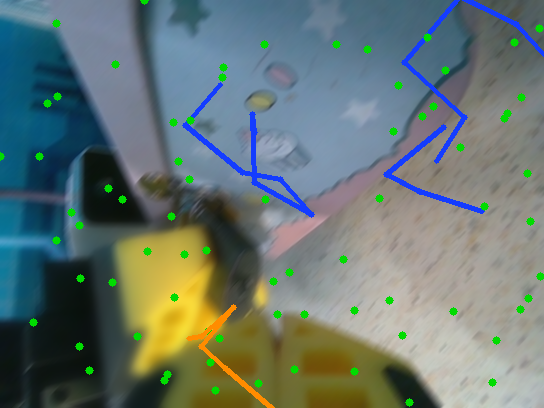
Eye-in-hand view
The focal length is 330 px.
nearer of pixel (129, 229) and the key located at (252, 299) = The key located at (252, 299)
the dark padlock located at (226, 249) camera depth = 11 centimeters
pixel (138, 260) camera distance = 11 centimeters
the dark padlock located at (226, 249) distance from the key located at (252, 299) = 2 centimeters
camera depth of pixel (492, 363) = 12 centimeters
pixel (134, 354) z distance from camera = 11 centimeters
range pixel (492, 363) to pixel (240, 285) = 10 centimeters
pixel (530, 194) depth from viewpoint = 11 centimeters
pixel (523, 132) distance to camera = 12 centimeters
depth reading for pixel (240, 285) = 11 centimeters
